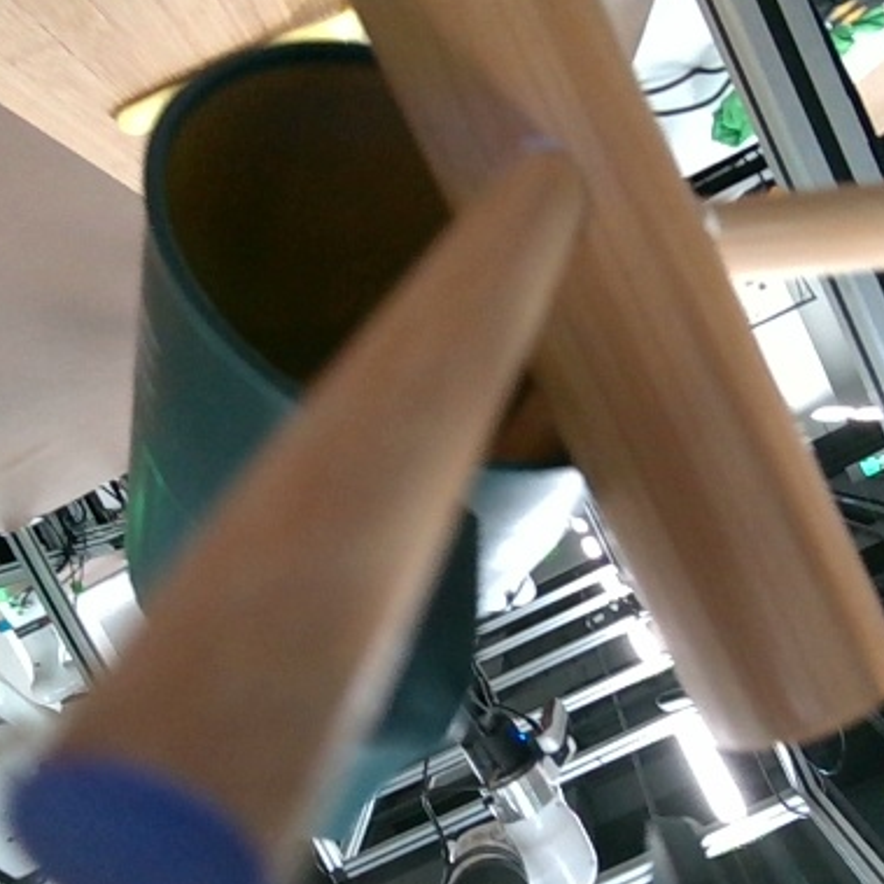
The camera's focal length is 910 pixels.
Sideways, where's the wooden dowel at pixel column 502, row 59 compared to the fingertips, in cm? Right 1.3cm.
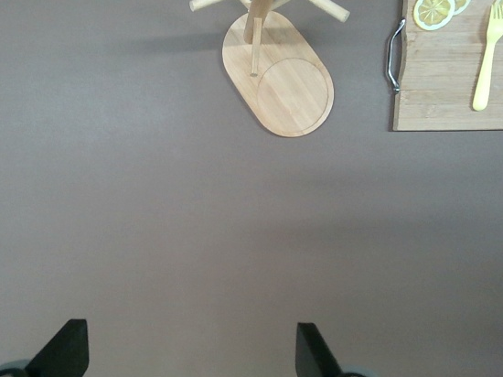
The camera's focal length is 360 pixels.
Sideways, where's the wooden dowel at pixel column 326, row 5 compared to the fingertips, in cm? Right 11.3cm.
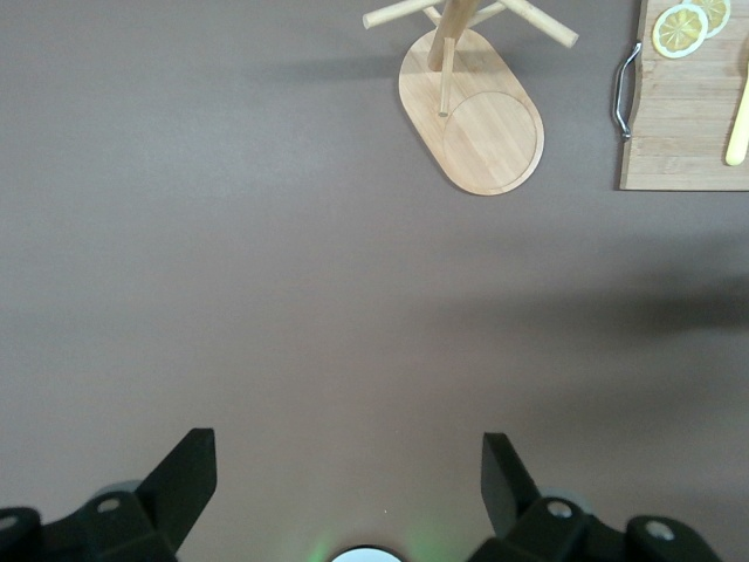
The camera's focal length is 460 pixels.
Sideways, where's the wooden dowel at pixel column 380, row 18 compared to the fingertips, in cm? Right 1.2cm.
